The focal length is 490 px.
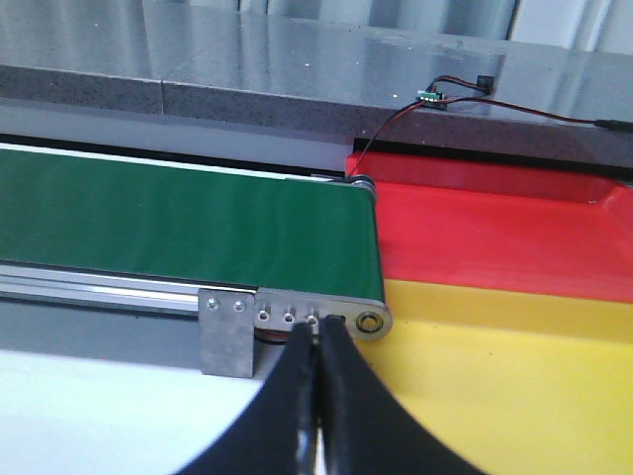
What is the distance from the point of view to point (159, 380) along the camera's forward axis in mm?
312

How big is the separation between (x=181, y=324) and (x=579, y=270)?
1.186 feet

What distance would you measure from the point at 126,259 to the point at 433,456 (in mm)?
270

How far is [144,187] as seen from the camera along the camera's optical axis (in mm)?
383

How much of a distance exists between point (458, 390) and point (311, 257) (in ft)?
0.42

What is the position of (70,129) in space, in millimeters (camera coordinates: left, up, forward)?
(292, 117, 591)

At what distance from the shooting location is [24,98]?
562 millimetres

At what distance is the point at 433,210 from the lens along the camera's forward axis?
1.770 feet

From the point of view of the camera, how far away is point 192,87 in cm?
54.2

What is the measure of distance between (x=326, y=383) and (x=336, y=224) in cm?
27.4

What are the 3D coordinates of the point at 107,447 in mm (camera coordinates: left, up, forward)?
(113, -121, 269)

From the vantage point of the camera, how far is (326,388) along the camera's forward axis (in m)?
0.09

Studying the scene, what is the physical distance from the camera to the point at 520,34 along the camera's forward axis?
1.03 m

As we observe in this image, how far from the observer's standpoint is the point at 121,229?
328 millimetres

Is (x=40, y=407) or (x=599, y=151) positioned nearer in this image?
(x=40, y=407)

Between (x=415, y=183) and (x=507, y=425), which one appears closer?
(x=507, y=425)

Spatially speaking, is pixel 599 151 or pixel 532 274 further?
pixel 599 151

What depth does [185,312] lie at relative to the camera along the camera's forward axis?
0.30 m

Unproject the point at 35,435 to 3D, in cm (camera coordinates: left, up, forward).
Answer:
(15.4, -11.6, 27.2)

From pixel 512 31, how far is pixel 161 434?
1.04 meters

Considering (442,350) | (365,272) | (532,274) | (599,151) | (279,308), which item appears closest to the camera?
(279,308)

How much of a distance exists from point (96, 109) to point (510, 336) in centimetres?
49.9

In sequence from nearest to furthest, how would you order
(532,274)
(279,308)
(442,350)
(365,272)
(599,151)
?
(279,308) → (365,272) → (442,350) → (532,274) → (599,151)
